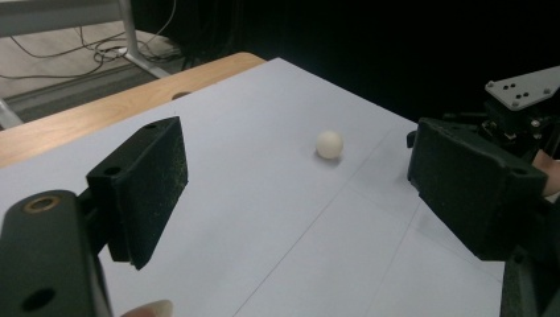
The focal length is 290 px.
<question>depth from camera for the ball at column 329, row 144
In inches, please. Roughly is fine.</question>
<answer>16 inches.</answer>
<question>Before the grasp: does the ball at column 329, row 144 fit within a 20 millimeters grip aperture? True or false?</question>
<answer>False.</answer>
